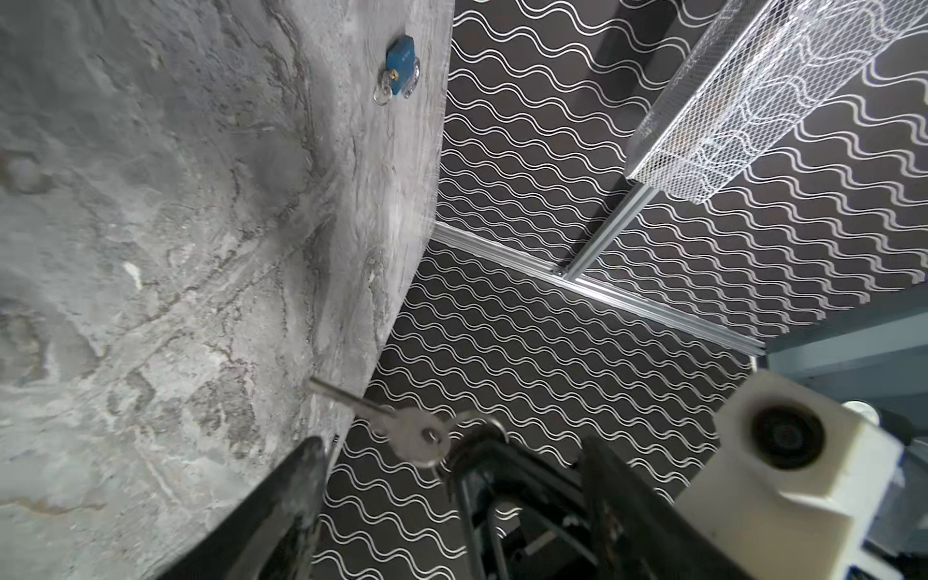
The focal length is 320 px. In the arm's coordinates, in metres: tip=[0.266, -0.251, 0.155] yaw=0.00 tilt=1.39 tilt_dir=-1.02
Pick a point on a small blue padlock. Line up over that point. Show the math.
Small blue padlock: pixel (401, 73)
Spot straight below the gripper: (453, 458)
Gap right in the image ≈ 0.220 m, after correcting for the viewing angle (in raw pixels, the point is left of the landing spot)
Gap up in the image ≈ -0.188 m, after correcting for the viewing angle (in raw pixels, the point is above the landing spot)
Image right, in the arm's axes = (cos(yaw), sin(yaw)) = (cos(0.00), sin(0.00)) = (1.000, 0.000)
Image up, in the arm's axes = (-sin(yaw), cos(yaw)) = (0.000, 1.000)
Move = gap right * image right + gap up * image up = 0.220 * (1.000, 0.000) + (-0.188) * (0.000, 1.000) = (0.220, -0.188) m
New position = tip + move = (0.266, -0.251) + (0.220, -0.188) = (0.486, -0.439) m
Distance to move = sqrt(0.220^2 + (-0.188)^2) = 0.289 m
Lined up before the move (within 0.02 m)? 0.289 >= 0.02, so no
